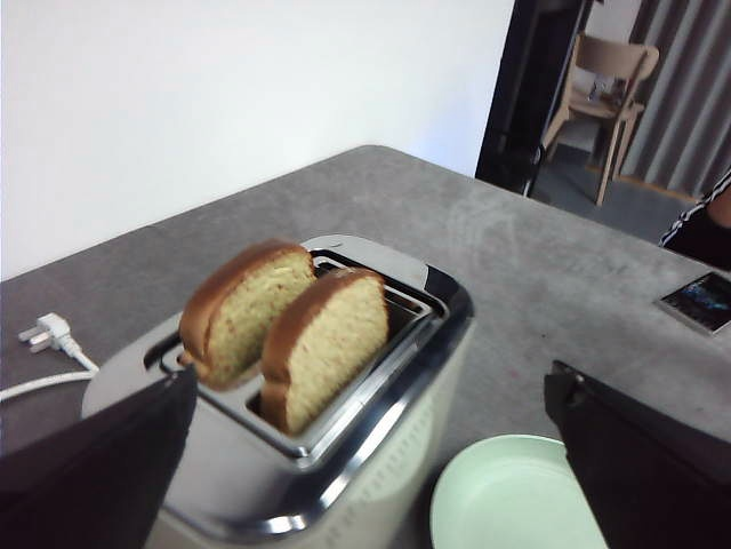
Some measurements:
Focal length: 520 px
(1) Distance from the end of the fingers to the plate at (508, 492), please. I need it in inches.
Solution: roughly 15.1 inches
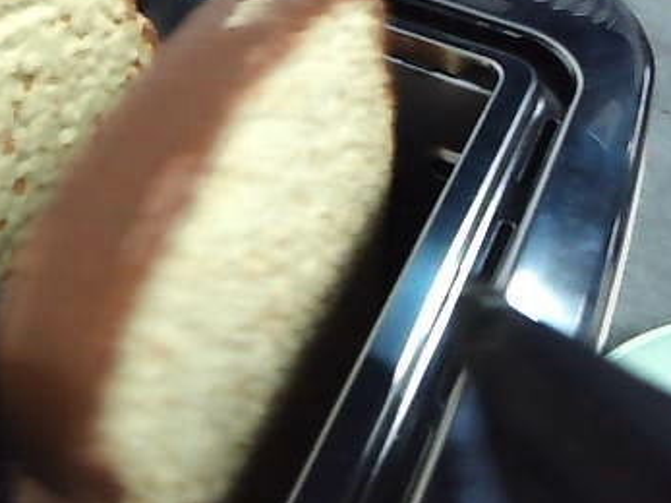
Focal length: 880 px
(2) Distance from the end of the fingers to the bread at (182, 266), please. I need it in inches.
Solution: roughly 0.9 inches
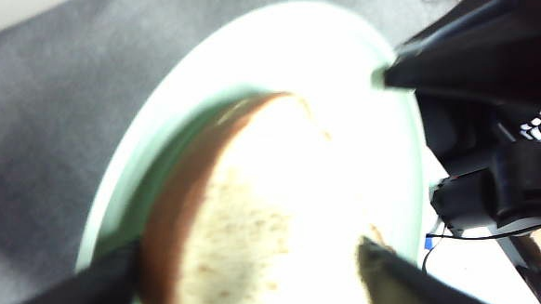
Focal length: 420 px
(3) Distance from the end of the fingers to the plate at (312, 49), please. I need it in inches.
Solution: roughly 3.5 inches
